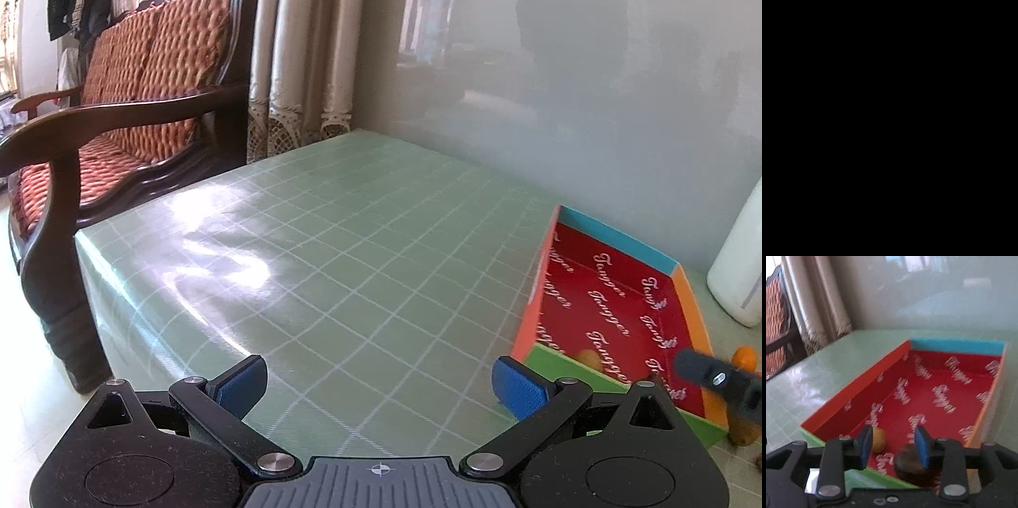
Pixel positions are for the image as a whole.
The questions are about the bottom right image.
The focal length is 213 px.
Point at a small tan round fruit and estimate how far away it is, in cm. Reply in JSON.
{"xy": [878, 440], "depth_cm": 21.3}
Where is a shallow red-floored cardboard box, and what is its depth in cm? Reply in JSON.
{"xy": [940, 385], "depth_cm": 30.6}
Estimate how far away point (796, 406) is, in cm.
36.0
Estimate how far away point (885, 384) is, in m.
0.31
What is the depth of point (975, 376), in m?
0.30
